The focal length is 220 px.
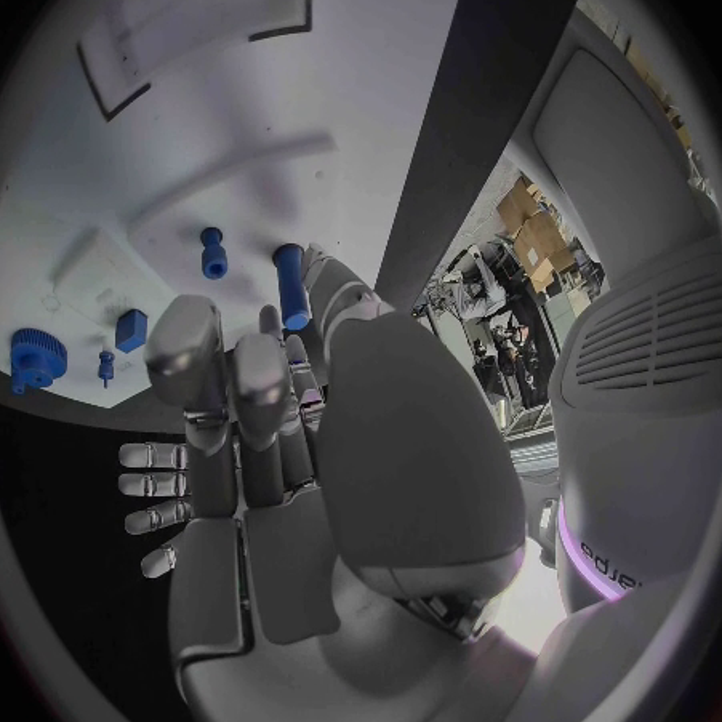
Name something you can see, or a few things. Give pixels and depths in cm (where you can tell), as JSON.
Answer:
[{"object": "blue gear", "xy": [34, 359]}, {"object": "blue cylinder", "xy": [293, 285], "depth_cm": 11.7}, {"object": "blue peg", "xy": [213, 253], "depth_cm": 8.3}, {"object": "small blue block", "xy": [128, 330]}]

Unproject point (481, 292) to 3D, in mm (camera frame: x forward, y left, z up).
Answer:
(2341, -1458, 660)

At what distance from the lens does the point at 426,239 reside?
0.635ft

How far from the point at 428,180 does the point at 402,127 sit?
5.0 centimetres

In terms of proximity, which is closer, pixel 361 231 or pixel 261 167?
pixel 261 167

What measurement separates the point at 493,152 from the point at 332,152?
0.130 meters

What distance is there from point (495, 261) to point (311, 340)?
2.880m

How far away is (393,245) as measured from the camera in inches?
7.19

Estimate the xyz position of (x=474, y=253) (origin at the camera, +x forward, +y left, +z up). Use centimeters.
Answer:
(215.2, -130.0, 96.8)

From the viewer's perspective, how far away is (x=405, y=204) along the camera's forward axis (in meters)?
0.143

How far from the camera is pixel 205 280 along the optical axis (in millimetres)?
115

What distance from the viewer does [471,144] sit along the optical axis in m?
0.108

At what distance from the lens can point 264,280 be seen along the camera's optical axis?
0.470 feet

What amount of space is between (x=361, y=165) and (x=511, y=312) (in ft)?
9.429

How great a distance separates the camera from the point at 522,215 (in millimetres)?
1484

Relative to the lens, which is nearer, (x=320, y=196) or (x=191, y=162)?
(x=191, y=162)

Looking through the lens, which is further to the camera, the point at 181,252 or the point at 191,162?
the point at 181,252

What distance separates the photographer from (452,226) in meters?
0.190
